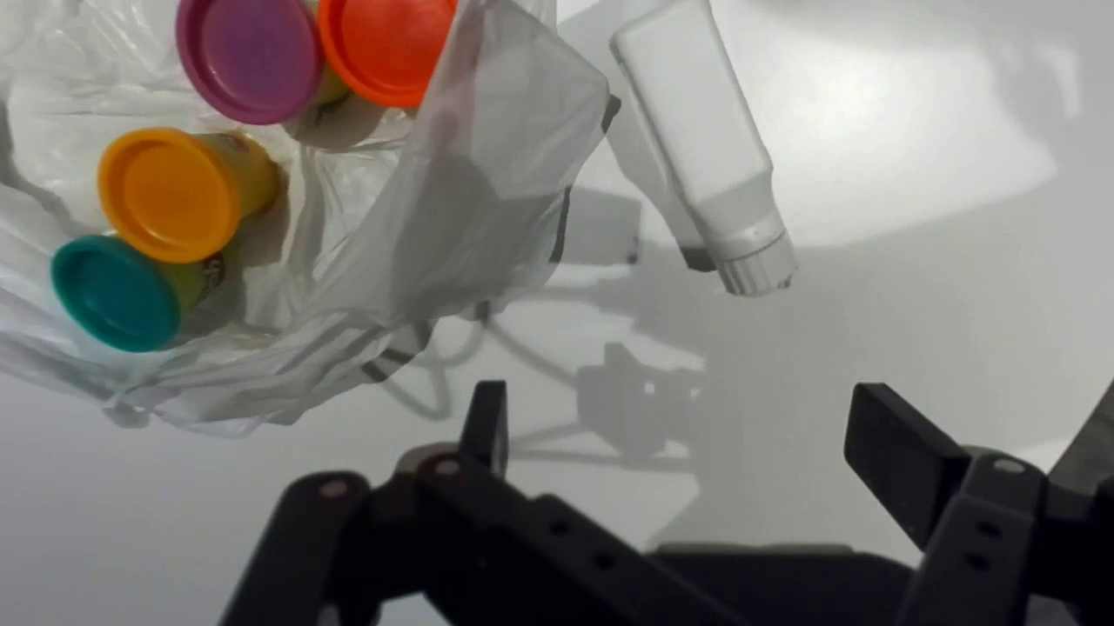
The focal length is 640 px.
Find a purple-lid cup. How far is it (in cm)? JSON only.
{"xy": [249, 42], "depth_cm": 22.1}
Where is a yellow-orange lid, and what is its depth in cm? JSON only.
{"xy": [164, 176], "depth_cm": 24.2}
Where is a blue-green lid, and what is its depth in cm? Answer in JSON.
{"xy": [114, 289], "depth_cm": 25.5}
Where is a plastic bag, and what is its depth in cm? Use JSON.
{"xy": [407, 236], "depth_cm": 21.9}
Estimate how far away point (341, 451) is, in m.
0.350
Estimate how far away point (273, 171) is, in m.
0.281
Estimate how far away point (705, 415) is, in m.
0.328
